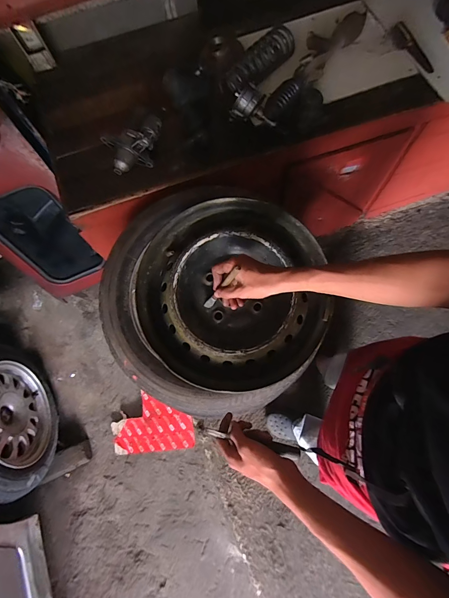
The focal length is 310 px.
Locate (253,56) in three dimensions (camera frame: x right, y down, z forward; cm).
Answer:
(8.1, -67.3, 83.8)

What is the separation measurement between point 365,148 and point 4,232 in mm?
1256

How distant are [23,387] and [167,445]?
0.639 meters

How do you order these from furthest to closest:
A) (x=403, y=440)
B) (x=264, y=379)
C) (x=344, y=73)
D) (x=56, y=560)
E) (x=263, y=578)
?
(x=56, y=560) > (x=263, y=578) > (x=344, y=73) > (x=264, y=379) > (x=403, y=440)

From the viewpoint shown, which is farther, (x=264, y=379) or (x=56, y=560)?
(x=56, y=560)

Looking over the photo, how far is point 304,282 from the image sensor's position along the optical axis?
47.0 centimetres

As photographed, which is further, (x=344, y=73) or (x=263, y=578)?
(x=263, y=578)

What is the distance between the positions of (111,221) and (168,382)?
0.483 meters

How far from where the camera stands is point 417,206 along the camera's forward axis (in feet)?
4.738

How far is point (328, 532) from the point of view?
38.1cm

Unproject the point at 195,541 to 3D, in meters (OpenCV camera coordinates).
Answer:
(-0.117, 0.976, 1.278)

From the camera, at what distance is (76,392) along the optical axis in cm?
146.5

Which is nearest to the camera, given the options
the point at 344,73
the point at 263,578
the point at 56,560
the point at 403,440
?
the point at 403,440

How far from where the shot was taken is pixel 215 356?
1.951 feet

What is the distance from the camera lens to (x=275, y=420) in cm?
123.6

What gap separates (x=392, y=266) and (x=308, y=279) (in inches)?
4.49

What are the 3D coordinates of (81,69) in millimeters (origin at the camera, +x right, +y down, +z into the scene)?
(-462, -745, 992)

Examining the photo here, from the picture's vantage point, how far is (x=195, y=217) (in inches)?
25.26

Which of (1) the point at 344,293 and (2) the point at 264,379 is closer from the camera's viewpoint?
(1) the point at 344,293

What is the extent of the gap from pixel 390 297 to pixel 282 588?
1.246 m

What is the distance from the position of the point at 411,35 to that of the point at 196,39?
2.208ft

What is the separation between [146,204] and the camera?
86.0 centimetres

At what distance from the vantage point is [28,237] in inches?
46.68
